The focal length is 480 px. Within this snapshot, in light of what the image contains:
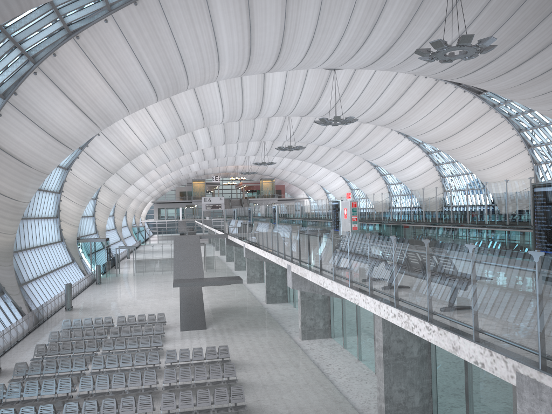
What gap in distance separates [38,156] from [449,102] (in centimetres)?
3814

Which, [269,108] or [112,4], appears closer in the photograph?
[112,4]

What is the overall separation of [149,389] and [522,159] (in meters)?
48.2

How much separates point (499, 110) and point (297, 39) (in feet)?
93.0

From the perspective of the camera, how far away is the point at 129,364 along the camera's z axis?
19108 mm

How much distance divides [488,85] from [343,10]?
54.2ft

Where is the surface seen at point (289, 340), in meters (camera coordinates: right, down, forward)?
(0.69, 6.65, 23.83)

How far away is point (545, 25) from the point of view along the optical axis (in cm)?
2954

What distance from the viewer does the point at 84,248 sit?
4996 cm

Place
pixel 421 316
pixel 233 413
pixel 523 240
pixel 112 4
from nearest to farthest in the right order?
pixel 421 316 → pixel 523 240 → pixel 233 413 → pixel 112 4

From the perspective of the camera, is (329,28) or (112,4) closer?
(112,4)

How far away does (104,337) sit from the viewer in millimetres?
23675

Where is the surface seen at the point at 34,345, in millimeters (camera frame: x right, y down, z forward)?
(-12255, 7024, 24285)

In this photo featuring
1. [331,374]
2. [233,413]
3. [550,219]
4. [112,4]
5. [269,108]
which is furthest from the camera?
[269,108]

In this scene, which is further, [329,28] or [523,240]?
[329,28]

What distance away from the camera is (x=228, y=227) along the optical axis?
102ft

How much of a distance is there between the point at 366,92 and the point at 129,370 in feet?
120

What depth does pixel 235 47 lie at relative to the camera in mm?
28251

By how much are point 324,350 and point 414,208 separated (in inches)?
314

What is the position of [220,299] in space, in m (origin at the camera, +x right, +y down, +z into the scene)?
(-4.13, 6.89, 35.41)

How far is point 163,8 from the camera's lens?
78.3 feet

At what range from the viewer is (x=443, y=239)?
14.5 m

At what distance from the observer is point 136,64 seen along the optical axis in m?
26.1
